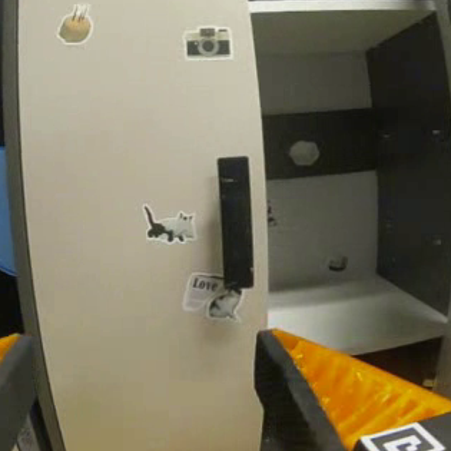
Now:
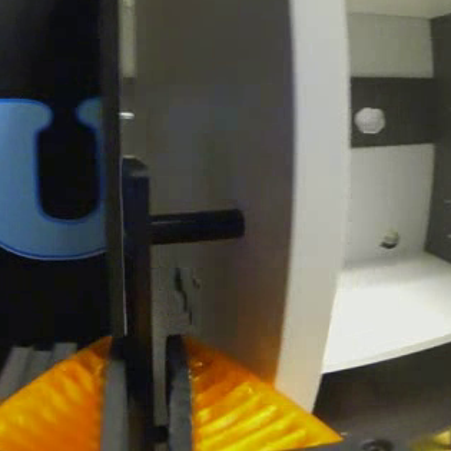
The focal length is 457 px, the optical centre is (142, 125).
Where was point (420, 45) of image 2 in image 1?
[356, 77]
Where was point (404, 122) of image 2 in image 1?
[339, 152]
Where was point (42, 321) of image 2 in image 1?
hidden
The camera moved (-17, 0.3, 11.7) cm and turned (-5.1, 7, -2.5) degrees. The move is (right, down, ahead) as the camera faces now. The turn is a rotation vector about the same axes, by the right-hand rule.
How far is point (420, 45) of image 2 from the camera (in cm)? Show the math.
Match in image 1: (356, 77)
Lens distortion: too large to triangulate
Depth by eye ≈ 63.2 cm
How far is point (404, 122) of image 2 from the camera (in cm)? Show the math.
Match in image 1: (339, 152)
Lens distortion: too large to triangulate
Depth by eye ≈ 63.9 cm
